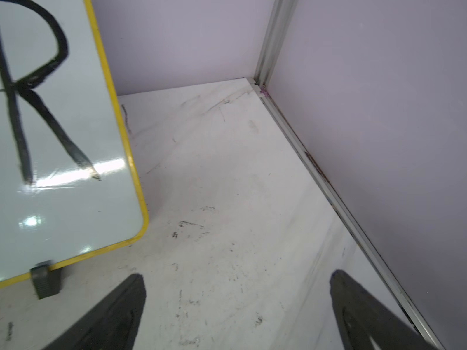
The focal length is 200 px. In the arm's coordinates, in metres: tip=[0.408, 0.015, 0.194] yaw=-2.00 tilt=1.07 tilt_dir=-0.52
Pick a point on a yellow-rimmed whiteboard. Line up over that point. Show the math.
Yellow-rimmed whiteboard: pixel (70, 214)
Spot straight below the gripper: (212, 302)
Gap right in the image ≈ -0.156 m
Gap up in the image ≈ 0.066 m
Image right, in the arm's axes = (cos(yaw), sin(yaw)) = (cos(-2.00), sin(-2.00)) = (-0.416, -0.909)
Image up, in the arm's axes = (-sin(yaw), cos(yaw)) = (0.909, -0.416)
Move = gap right × image right + gap up × image up = -0.156 × (-0.416, -0.909) + 0.066 × (0.909, -0.416) = (0.125, 0.114) m
New position = tip + move = (0.408, 0.015) + (0.125, 0.114) = (0.533, 0.129) m
Distance to move = √(0.125² + 0.114²) = 0.169 m
Lined up already (within 0.02 m)? 0.169 ≥ 0.02, so no
